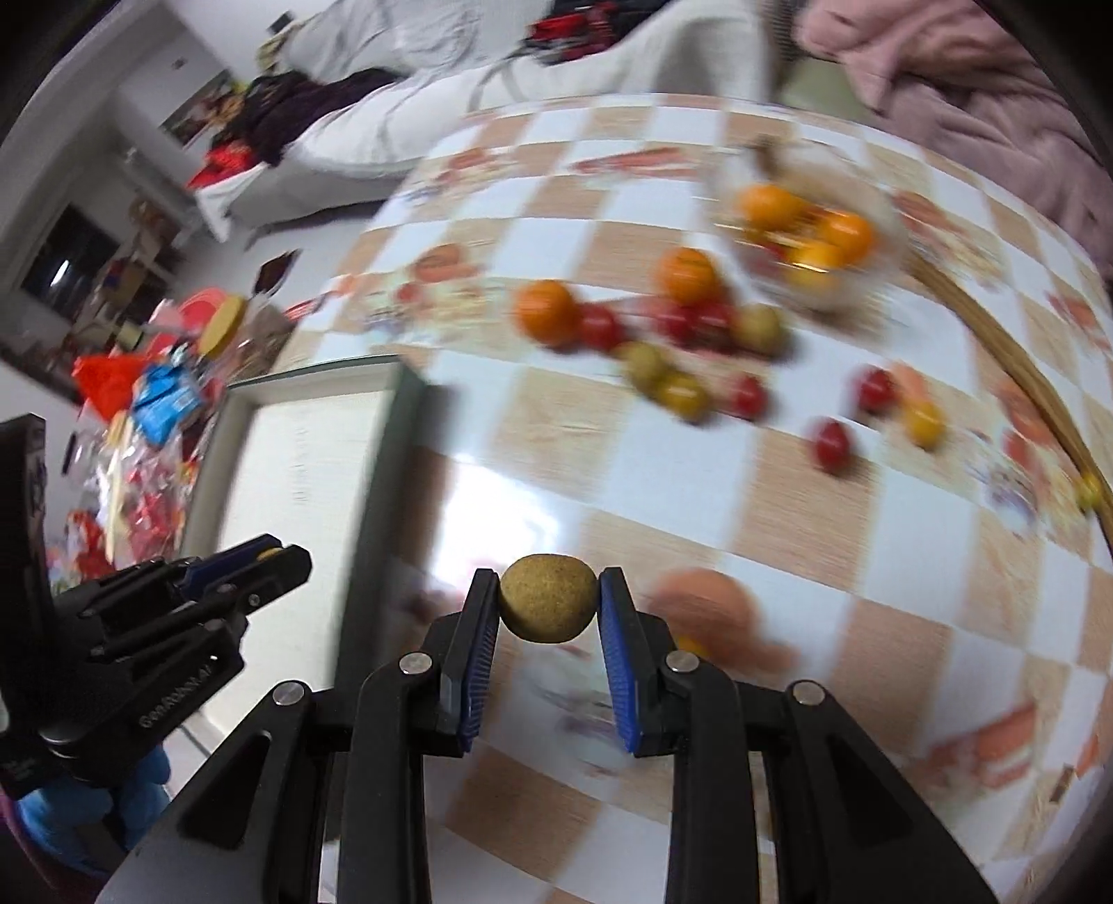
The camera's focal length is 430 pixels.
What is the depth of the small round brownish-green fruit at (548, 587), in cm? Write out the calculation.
True size ≈ 2.4 cm
Endpoints: (546, 644), (550, 554)
Size in pixels = √((550 − 546)² + (644 − 554)²) = 90 px
Distance = focal length × true size ÷ size in pixels = 430 × 2.4 ÷ 90 = 11.5 cm
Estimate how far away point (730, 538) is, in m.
0.173
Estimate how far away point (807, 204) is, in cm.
19.0
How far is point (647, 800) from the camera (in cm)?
14.5
